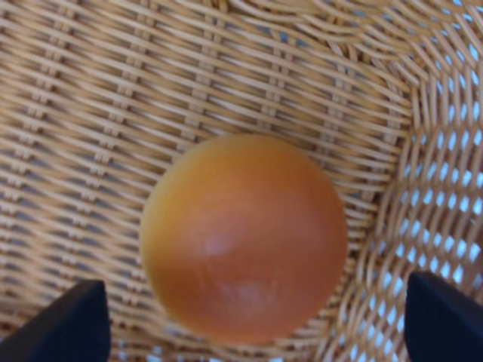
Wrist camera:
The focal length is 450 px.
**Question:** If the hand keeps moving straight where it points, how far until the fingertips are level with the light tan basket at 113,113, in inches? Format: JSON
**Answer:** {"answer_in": 2.4}

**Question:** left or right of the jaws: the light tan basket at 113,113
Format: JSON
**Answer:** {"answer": "left"}

